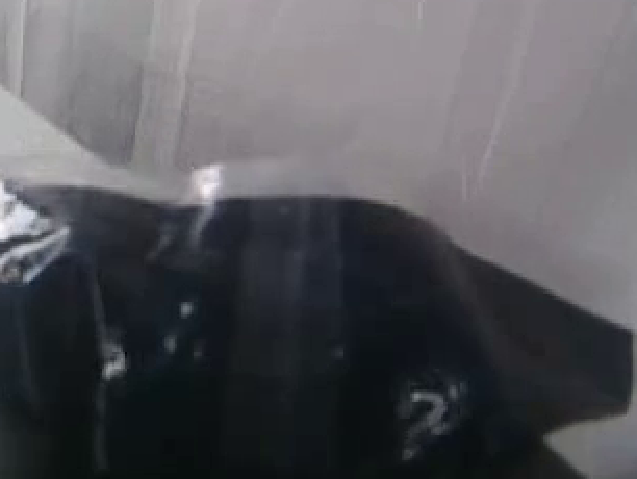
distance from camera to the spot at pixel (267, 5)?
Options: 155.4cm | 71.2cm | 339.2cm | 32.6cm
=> 71.2cm
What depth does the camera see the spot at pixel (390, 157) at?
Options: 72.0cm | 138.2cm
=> 72.0cm
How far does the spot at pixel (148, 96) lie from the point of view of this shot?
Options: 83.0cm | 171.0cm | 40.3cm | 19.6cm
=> 83.0cm
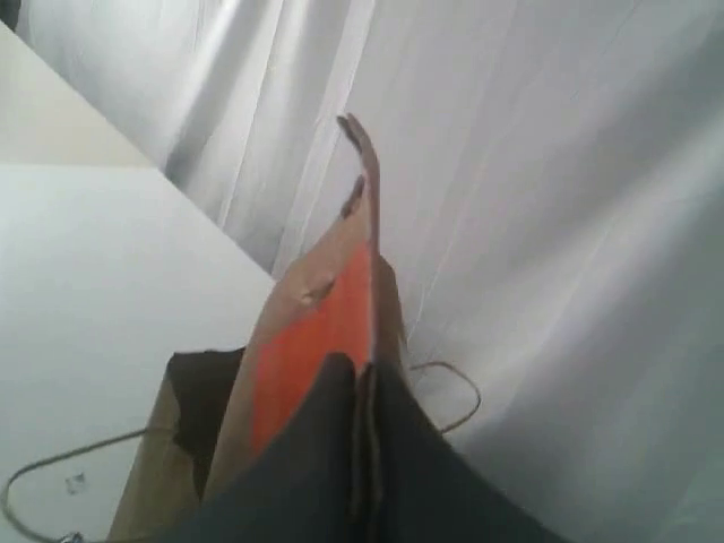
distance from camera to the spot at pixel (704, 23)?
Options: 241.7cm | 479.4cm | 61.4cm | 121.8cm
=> 61.4cm
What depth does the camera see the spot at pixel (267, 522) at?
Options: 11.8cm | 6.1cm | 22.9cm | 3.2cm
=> 6.1cm
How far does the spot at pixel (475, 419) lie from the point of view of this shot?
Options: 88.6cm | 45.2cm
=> 88.6cm
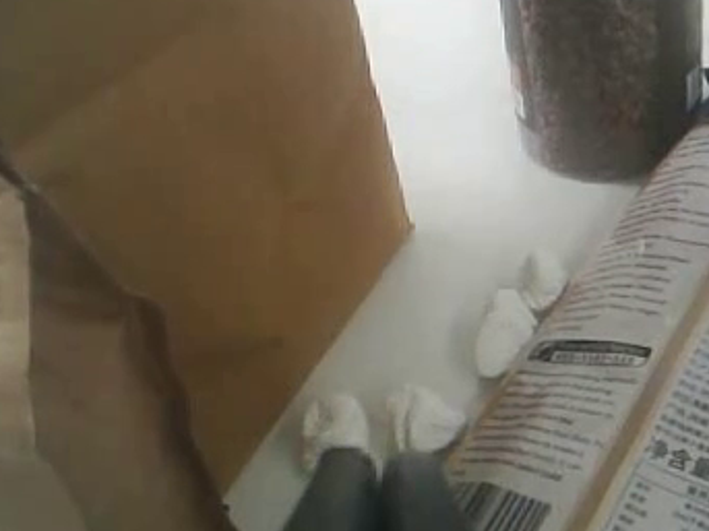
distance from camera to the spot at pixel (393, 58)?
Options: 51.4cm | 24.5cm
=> 51.4cm
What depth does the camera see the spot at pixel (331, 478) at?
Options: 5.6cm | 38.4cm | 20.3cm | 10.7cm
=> 10.7cm
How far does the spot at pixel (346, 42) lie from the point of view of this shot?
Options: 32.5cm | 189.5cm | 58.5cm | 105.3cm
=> 32.5cm
